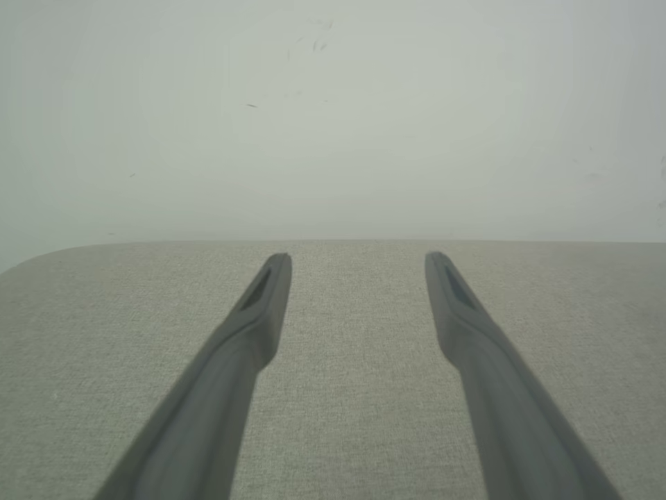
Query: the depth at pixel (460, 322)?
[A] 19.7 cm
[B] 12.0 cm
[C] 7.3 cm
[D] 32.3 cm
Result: [C]
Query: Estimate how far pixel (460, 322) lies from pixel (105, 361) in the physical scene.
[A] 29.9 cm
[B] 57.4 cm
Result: [A]
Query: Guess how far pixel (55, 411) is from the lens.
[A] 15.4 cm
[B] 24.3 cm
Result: [B]
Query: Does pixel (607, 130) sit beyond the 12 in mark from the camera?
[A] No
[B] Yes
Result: [B]
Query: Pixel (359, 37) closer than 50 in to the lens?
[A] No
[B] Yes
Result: [B]
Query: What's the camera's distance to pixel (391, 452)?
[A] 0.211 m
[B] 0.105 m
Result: [A]
